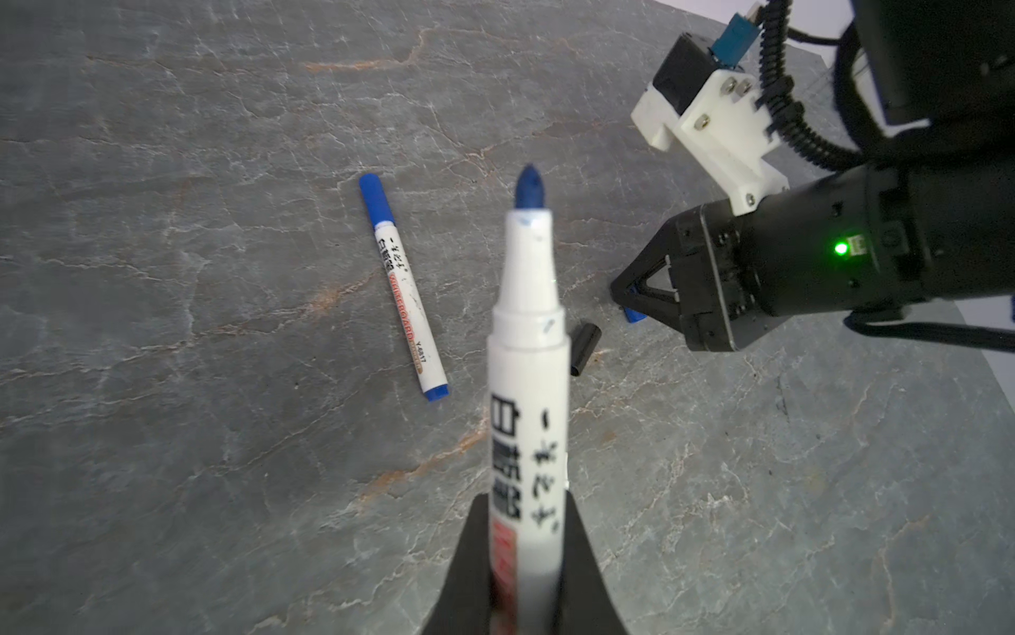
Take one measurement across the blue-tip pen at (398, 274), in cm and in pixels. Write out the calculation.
Physical span: about 14.0 cm
Opposite edges: (366, 174), (439, 399)
Apparent span = sqrt((439 - 366)^2 + (399 - 174)^2) = 237 px
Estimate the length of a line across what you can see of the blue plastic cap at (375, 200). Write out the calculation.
Physical span: about 3.3 cm
Opposite edges: (366, 173), (382, 221)
Apparent span = sqrt((382 - 366)^2 + (221 - 173)^2) = 51 px
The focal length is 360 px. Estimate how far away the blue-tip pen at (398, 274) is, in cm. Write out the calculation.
Distance from the camera = focal length * physical span / apparent span = 360 * 14.0 / 237 = 21.3 cm
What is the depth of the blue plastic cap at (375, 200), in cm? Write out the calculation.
Distance from the camera = focal length * physical span / apparent span = 360 * 3.3 / 51 = 23.3 cm
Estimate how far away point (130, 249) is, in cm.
18.3
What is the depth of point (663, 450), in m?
0.241
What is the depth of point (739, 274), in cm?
17.3
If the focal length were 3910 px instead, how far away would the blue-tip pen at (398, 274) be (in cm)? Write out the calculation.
Distance from the camera = focal length * physical span / apparent span = 3910 * 14.0 / 237 = 231.0 cm
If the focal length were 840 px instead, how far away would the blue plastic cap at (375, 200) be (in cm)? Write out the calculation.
Distance from the camera = focal length * physical span / apparent span = 840 * 3.3 / 51 = 54.4 cm
